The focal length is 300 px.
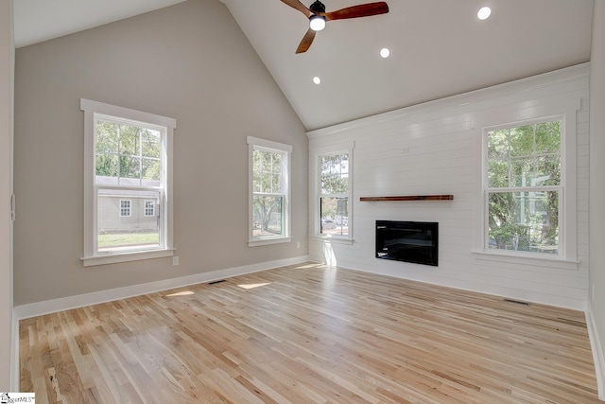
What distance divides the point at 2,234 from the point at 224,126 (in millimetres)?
4228

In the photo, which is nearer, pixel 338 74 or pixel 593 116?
pixel 593 116

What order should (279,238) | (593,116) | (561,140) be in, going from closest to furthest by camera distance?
(593,116)
(561,140)
(279,238)

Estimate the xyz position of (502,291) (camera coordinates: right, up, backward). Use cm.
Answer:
(270, -121, -410)

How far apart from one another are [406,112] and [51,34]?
482 centimetres

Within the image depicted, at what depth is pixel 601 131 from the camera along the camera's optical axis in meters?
2.43

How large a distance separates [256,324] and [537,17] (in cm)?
450

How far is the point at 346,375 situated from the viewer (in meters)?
2.22

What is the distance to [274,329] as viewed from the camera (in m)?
3.04

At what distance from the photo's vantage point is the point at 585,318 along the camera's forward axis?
3305mm

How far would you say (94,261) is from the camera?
3.77 m

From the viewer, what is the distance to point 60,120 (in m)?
3.54

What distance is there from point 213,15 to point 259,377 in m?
5.26

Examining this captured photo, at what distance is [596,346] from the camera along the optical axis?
247 centimetres

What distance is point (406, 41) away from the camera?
4.15m

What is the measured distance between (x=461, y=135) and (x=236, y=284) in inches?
160

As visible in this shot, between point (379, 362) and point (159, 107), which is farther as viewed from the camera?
point (159, 107)

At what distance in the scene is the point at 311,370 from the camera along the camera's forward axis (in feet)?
7.52

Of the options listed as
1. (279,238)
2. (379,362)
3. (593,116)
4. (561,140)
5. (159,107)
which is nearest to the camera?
(379,362)

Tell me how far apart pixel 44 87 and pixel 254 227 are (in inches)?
138

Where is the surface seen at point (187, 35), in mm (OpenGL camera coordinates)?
(-1762, 2552, -4652)

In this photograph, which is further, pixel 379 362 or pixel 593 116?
pixel 593 116

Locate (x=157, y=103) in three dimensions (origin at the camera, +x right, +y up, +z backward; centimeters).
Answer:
(-208, 141, -435)
